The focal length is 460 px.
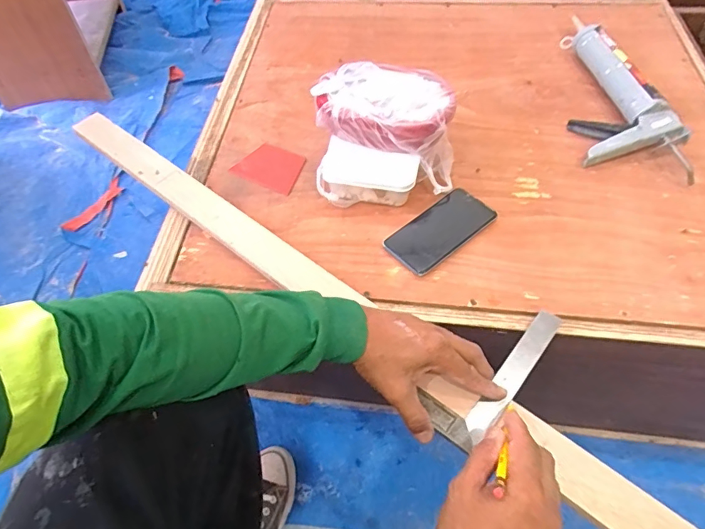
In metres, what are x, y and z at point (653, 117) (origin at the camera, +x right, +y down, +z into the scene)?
(0.437, -0.214, 0.715)

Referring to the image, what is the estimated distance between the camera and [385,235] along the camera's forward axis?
64.3 centimetres

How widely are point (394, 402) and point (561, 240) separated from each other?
34.2cm

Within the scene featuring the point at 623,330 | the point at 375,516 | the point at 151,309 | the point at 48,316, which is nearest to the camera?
the point at 48,316

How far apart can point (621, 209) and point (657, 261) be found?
0.287ft

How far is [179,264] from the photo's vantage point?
61.8 cm

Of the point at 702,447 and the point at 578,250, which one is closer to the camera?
the point at 578,250

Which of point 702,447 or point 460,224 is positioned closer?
point 460,224

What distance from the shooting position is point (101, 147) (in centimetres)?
72.4

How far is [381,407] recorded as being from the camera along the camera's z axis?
855 mm

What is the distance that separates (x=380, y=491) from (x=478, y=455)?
1.418 feet

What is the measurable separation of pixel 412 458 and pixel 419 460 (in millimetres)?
12

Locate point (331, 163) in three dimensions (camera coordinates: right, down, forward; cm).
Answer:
(-3.1, -14.2, 65.7)

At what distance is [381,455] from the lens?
0.810 meters

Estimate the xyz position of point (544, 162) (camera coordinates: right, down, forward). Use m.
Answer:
(0.287, -0.154, 0.726)

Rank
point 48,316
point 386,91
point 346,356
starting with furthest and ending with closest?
point 386,91 > point 346,356 > point 48,316

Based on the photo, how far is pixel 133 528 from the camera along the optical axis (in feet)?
1.228

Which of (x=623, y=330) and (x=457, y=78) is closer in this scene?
(x=623, y=330)

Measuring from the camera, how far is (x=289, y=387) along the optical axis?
85.0 centimetres

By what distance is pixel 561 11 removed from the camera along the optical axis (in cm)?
93.1

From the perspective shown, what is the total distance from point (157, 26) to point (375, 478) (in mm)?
1499

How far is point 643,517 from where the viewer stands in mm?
450

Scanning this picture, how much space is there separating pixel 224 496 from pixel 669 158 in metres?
0.768
